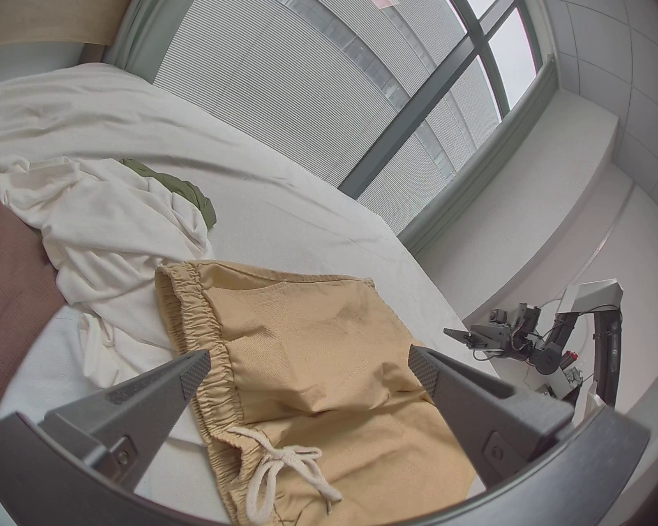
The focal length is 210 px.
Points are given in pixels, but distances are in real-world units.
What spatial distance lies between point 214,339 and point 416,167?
5.629 ft

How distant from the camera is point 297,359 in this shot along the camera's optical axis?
8.07 inches

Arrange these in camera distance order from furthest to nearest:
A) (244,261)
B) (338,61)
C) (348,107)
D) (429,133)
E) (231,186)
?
(429,133), (348,107), (338,61), (231,186), (244,261)

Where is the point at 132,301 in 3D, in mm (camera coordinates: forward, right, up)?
(119, -144, -32)

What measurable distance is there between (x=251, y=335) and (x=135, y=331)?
9.0 centimetres

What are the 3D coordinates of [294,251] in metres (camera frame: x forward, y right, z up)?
(0.406, -0.065, 0.022)

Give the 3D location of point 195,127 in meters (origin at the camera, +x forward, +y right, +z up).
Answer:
(0.490, -0.398, 0.410)

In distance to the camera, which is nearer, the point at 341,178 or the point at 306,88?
the point at 306,88

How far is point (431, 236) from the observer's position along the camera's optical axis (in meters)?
1.928

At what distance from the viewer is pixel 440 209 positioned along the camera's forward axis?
173.2 cm

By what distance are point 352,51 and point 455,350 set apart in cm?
147.6

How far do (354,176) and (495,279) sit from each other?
1.518 m

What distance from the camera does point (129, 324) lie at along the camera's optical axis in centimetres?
11.1

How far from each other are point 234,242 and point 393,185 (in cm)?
148.5

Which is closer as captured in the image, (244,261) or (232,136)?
(244,261)

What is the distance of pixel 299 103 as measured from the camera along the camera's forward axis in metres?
0.966

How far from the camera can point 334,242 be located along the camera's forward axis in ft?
1.890

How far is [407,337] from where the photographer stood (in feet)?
1.490

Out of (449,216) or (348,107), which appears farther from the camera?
(449,216)

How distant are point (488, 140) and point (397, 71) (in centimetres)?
104.9

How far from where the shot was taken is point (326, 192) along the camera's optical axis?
3.154ft

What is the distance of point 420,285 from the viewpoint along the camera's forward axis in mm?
916

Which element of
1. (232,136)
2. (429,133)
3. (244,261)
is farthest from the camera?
(429,133)
